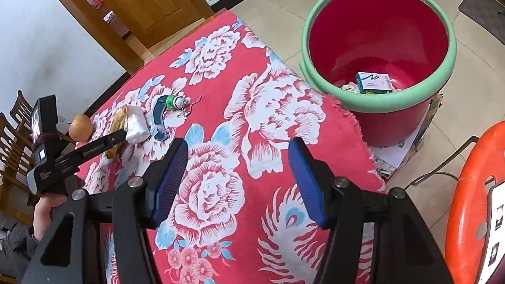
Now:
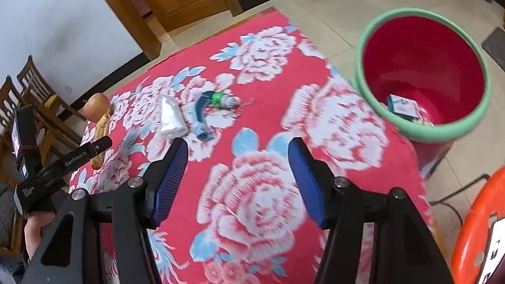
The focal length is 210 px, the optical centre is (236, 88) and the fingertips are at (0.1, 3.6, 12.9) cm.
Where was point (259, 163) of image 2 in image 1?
[205, 153]
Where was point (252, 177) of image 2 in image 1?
[200, 167]
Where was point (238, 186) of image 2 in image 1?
[189, 177]
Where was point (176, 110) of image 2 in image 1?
[140, 117]
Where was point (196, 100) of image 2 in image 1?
[154, 105]
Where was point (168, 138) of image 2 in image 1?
[135, 143]
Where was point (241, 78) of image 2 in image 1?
[192, 80]
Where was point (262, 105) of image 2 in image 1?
[208, 101]
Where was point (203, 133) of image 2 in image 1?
[158, 133]
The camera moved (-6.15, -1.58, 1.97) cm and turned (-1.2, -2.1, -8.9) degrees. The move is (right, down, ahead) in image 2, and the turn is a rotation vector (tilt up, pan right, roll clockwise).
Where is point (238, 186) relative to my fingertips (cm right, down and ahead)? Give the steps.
Same point in image 1: (189, 177)
Lens distortion: too large to triangulate
Estimated depth ≈ 20.0 cm
Right of the camera ≈ 0.2 cm
Down from the camera ≈ 10.1 cm
From the fingertips = (right, down, depth) − fingertips = (0.2, 10.1, 20.0) − (0.1, 3.6, 12.9) = (0.1, 6.5, 7.1) cm
Would closing now pinch that exact spot? no
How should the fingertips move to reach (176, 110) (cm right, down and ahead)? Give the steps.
Same point in image 1: (140, 117)
Lens distortion: too large to triangulate
Estimated depth ≈ 29.5 cm
Right of the camera ≈ -8.8 cm
Down from the camera ≈ 3.2 cm
From the fingertips = (right, down, depth) − fingertips = (-8.8, 3.2, 29.5) − (0.1, 3.6, 12.9) = (-8.9, -0.4, 16.6) cm
Would closing now pinch that exact spot? no
